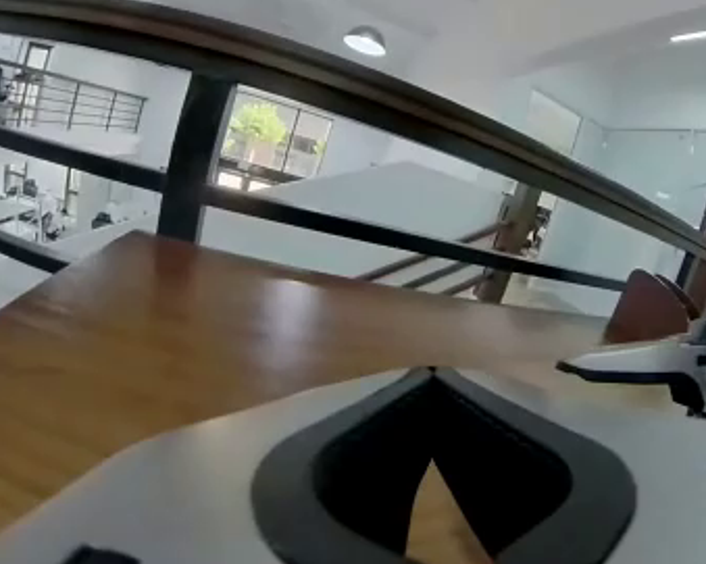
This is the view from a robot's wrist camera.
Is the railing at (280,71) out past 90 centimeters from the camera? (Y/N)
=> N.
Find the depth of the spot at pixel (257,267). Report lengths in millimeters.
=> About 386 millimeters from the camera.
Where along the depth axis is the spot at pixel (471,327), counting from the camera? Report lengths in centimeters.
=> Roughly 37.6 centimeters.
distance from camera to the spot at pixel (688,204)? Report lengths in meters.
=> Roughly 1.981 meters from the viewpoint.
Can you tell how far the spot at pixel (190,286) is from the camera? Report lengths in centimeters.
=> That's 30.8 centimeters.
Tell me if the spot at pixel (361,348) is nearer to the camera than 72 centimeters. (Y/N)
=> Y.
